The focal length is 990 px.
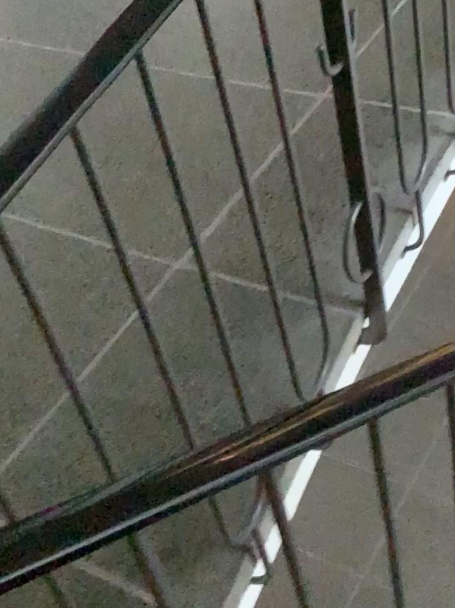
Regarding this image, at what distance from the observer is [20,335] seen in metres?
2.03

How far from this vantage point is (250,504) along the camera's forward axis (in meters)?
1.50

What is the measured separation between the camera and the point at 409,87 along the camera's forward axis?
8.07 feet

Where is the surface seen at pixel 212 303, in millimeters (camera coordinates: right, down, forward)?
(-29, -2, 1976)

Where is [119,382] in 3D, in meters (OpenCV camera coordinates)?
(-0.21, 0.15, 1.93)

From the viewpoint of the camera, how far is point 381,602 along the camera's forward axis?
1311 millimetres

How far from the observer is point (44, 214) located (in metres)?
2.17

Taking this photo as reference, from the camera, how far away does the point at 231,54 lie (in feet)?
7.77

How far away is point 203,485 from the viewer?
81cm

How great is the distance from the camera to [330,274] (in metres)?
2.05

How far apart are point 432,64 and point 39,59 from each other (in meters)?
1.20

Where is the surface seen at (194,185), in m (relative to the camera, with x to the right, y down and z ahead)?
(-0.08, -0.27, 2.23)

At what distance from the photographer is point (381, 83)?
7.82 ft
